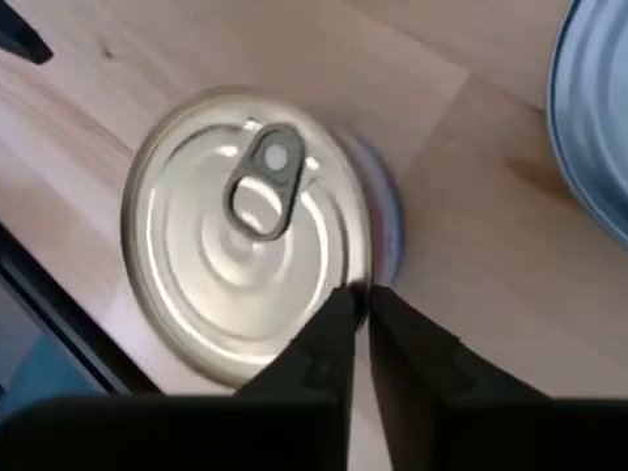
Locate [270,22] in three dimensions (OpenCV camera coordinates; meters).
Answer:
(-0.016, -0.079, 0.158)

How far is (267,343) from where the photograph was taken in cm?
12.5

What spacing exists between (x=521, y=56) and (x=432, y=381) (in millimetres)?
105

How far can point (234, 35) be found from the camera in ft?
0.55

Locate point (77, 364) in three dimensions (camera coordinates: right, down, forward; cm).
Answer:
(-13.0, 7.1, 23.6)

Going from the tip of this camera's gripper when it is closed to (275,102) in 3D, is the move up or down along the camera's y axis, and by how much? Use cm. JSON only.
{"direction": "up", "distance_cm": 5.5}

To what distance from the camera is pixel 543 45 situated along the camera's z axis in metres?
0.12

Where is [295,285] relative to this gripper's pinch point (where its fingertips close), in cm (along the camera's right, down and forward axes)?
(-1.8, -0.4, 1.2)

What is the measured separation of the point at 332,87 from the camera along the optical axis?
0.495 feet

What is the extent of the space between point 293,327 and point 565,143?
0.275 feet

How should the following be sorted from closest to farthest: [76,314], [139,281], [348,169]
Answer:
[348,169], [139,281], [76,314]

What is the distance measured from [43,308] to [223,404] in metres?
0.25

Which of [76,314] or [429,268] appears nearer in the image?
[429,268]

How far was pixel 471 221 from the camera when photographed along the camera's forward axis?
136 millimetres

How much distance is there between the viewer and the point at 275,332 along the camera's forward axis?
0.12 metres

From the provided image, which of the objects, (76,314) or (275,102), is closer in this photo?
(275,102)

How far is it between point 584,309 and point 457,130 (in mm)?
66

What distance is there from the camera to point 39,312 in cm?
24.4

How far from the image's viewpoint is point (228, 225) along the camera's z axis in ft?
0.42

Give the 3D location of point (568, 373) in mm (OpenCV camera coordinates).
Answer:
(79, 43, 129)

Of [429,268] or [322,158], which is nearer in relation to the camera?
[322,158]

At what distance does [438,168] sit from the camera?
0.14 meters

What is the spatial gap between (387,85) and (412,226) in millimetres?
48

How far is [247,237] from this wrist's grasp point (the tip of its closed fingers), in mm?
40

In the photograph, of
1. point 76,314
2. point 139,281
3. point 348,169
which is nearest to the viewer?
point 348,169

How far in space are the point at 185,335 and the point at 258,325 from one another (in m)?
0.03

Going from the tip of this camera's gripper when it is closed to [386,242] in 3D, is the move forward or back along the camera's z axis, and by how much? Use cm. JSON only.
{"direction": "forward", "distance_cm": 3.1}
